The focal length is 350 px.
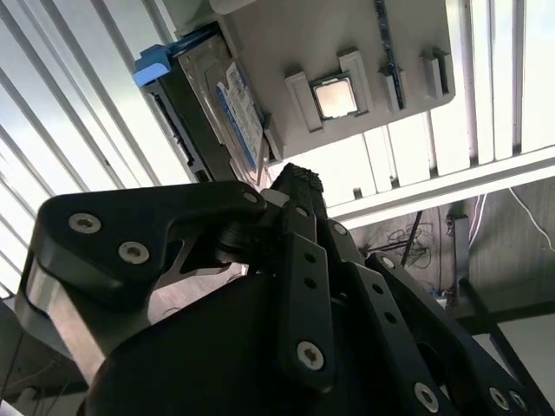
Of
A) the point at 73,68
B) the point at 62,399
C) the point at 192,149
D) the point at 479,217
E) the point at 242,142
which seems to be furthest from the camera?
the point at 62,399

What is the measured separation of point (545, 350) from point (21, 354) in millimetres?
2612

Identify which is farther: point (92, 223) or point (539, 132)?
point (539, 132)

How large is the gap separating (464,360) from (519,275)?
1786 millimetres

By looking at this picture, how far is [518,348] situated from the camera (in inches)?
60.82

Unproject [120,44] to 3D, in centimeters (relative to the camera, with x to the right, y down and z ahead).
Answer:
(-13.6, -14.1, 29.7)

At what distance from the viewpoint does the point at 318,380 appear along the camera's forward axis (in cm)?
6.0

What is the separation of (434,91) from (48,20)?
1.082ft

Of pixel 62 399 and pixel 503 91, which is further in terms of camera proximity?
pixel 62 399

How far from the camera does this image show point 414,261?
1.49 metres

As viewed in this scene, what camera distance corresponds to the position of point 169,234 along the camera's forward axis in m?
0.09

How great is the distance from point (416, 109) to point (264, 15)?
0.16 metres

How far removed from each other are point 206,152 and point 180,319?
0.408ft

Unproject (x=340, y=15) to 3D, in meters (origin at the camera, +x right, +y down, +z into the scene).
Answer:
(0.051, -0.153, 0.272)

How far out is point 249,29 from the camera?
0.28m

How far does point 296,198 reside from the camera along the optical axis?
0.446 feet

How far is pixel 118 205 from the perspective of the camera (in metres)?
0.08

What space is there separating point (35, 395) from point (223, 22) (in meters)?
2.61

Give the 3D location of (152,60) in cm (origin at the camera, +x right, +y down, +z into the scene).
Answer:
(-5.4, -6.4, 15.0)

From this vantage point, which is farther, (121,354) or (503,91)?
(503,91)

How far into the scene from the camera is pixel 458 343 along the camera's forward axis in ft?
0.30

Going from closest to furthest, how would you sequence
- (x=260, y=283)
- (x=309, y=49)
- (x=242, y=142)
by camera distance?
(x=260, y=283), (x=242, y=142), (x=309, y=49)

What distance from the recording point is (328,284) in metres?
0.09
